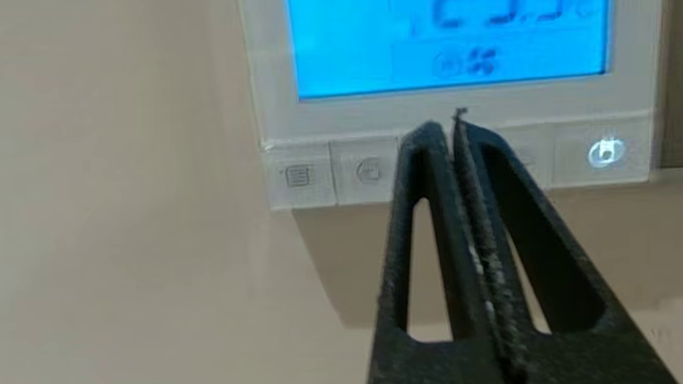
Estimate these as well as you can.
depth from camera for the spot at <130, 319>
Options: 169 mm | 237 mm | 468 mm | 333 mm
169 mm
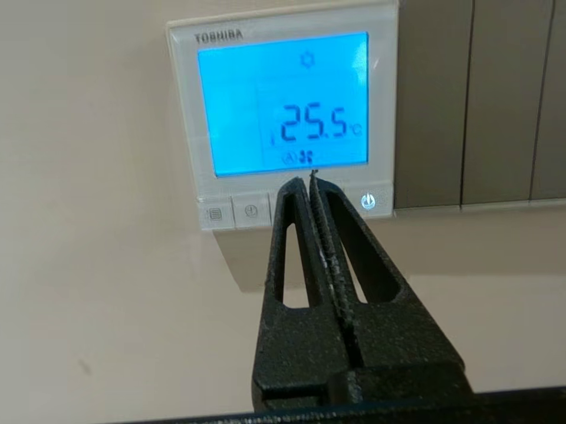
depth from camera for the spot at <564, 307>
Options: 77 mm | 47 mm | 125 mm | 202 mm
202 mm
